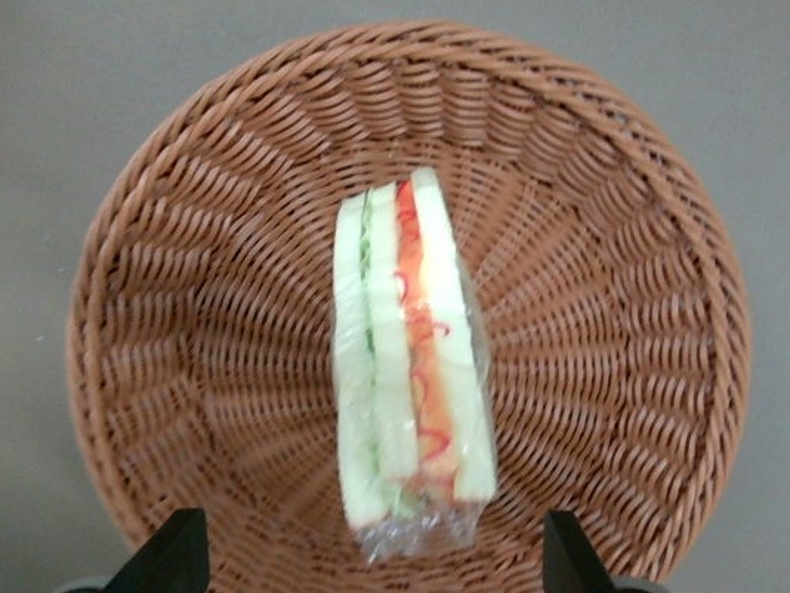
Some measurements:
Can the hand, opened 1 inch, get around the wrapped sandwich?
no
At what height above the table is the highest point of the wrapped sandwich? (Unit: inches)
5.3
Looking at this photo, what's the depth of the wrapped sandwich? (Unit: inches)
7.0
